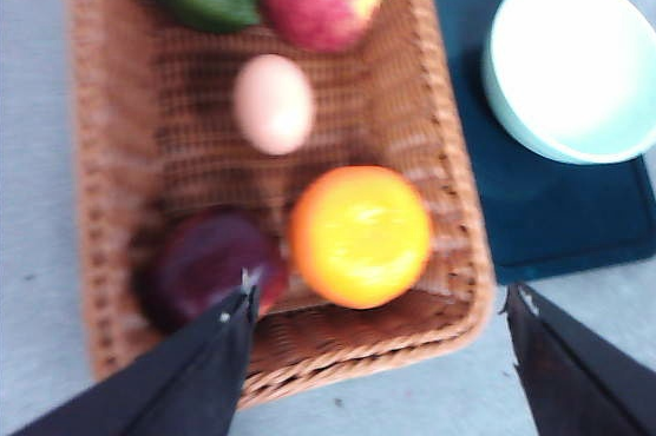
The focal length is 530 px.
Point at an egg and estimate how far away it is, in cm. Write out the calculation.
Pixel: (274, 106)
Opposite edges: (274, 54), (274, 154)
Apparent span = 154 − 54 = 100 px
True span ≈ 5.9 cm
Distance from the camera = focal length × true span / apparent span = 530 × 5.9 / 100 = 31.3 cm
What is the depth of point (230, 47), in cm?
34.1
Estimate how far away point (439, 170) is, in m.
0.314
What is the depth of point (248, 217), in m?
0.265
